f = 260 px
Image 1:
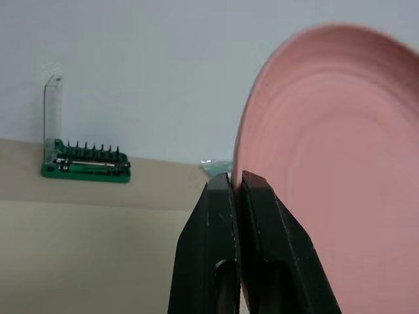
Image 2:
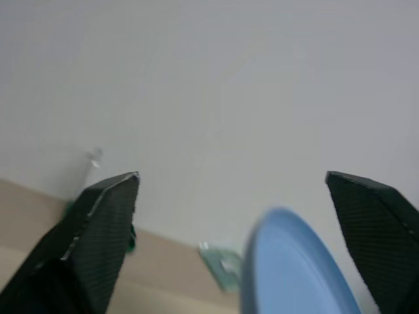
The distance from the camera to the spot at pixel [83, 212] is 65 millimetres.
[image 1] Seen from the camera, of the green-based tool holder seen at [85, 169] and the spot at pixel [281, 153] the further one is the green-based tool holder seen at [85, 169].
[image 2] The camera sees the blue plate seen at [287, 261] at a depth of 241 millimetres.
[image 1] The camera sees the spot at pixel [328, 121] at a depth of 147 millimetres.
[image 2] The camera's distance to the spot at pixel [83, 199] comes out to 71 millimetres.
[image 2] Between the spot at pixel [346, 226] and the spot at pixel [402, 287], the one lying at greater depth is the spot at pixel [346, 226].
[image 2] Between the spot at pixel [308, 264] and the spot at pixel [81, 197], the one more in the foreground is the spot at pixel [81, 197].
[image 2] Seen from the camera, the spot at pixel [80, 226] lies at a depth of 61 millimetres.
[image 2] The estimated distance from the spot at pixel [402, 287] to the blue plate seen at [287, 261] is 190 millimetres.
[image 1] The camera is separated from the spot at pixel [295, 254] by 62 millimetres.
